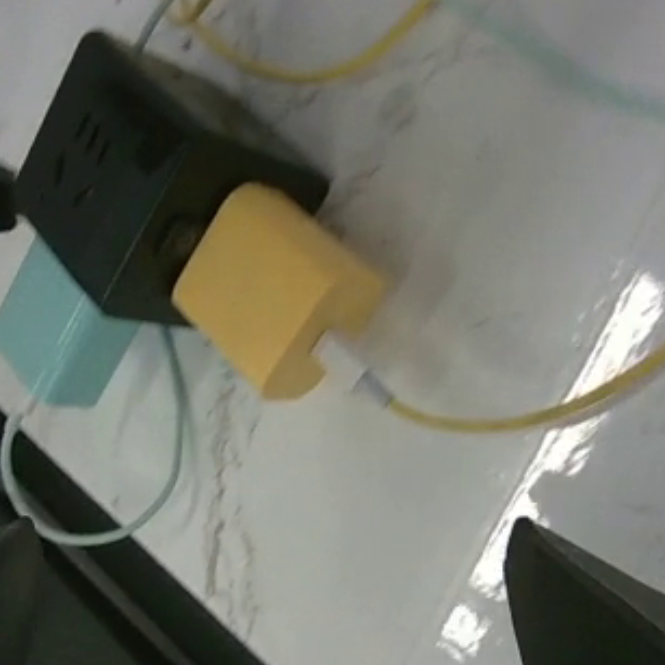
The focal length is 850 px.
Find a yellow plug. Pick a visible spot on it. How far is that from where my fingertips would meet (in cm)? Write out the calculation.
Where the fingertips would meet: at (271, 545), depth ≈ 14.9 cm
Yellow plug: at (269, 282), depth ≈ 21.7 cm
Forward = object depth - fingertip depth = 21.7 - 14.9 = 6.8 cm
Right of the fingertips ≈ -0.1 cm
Down from the fingertips ≈ -5.7 cm
Straight-line distance = sqrt(forward^2 + right^2 + down^2) = sqrt(6.8^2 + (-0.1)^2 + (-5.7)^2) = 8.9 cm
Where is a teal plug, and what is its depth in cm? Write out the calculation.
Pixel: (61, 347)
Edge pixels: (8, 293), (109, 379)
Apparent size = sqrt((109 - 8)^2 + (379 - 293)^2) = 133 px
Real size ≈ 4.2 cm
Distance = focal length * real size / apparent size = 850 * 4.2 / 133 = 26.8 cm
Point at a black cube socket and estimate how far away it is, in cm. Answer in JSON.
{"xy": [144, 148], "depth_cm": 21.9}
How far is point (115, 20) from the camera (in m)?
0.316
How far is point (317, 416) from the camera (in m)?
0.256
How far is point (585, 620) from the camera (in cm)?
11.2
